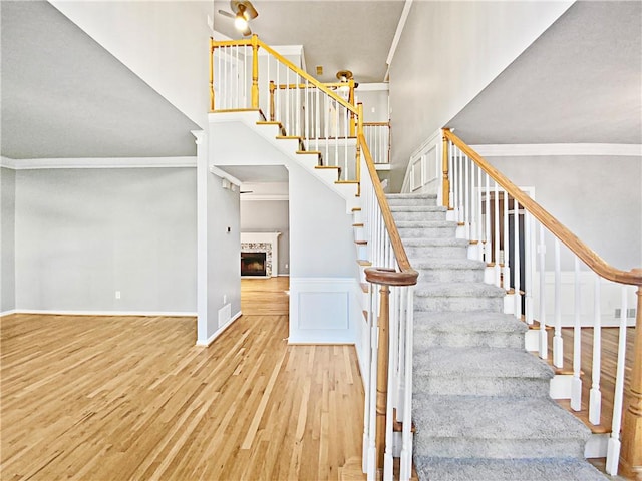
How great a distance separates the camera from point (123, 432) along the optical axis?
202 centimetres

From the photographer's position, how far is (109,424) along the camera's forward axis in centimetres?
211

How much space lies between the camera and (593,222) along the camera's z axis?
4.04 meters

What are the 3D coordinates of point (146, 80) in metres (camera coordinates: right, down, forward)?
(-1.38, -1.26, 2.35)

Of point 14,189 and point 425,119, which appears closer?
point 425,119

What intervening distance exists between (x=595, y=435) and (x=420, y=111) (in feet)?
12.3

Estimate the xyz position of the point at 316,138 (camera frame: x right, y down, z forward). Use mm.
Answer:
(-59, -1336, 3908)

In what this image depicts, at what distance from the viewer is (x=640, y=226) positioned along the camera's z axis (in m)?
4.01

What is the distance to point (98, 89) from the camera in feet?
7.94

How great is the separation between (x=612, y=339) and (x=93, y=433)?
5261mm

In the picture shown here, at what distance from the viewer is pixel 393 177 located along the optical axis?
5773 mm

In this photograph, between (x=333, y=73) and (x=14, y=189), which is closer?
(x=14, y=189)

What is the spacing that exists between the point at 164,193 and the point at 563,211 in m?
5.92

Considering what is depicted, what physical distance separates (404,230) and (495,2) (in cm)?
199

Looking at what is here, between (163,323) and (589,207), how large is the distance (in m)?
6.28

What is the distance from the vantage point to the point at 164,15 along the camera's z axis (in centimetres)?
261

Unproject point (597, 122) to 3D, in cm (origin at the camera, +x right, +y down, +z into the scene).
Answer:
(283, -121, 305)

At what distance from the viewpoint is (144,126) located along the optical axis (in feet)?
10.9

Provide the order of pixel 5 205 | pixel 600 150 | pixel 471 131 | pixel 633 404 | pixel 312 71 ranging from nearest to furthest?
pixel 633 404 → pixel 471 131 → pixel 600 150 → pixel 5 205 → pixel 312 71

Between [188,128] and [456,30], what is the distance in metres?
3.05

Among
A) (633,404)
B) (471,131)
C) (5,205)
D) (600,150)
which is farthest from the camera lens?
(5,205)

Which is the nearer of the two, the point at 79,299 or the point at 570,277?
the point at 570,277

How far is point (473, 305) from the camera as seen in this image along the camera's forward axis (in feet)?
7.93
